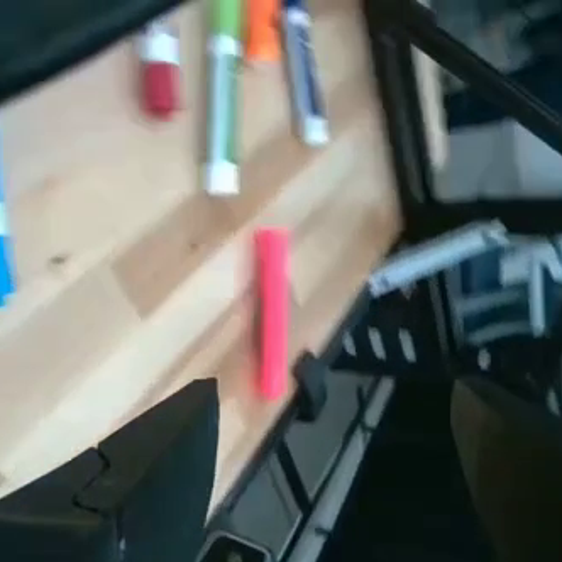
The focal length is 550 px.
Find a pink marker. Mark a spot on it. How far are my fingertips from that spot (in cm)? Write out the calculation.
Where the fingertips would meet: pixel (342, 405), depth: about 11.0 cm
Pink marker: pixel (275, 298), depth: about 38.3 cm
Forward = object depth - fingertip depth = 38.3 - 11.0 = 27.3 cm
Right of the fingertips: about -2.1 cm
Down from the fingertips: about -2.7 cm
Total distance = sqrt(forward^2 + right^2 + down^2) = sqrt(27.3^2 + (-2.1)^2 + (-2.7)^2) = 27.5 cm
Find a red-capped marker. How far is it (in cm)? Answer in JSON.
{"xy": [161, 34], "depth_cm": 27.7}
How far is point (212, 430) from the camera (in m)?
0.096
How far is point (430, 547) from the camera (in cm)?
209.3
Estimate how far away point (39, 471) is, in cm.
25.0
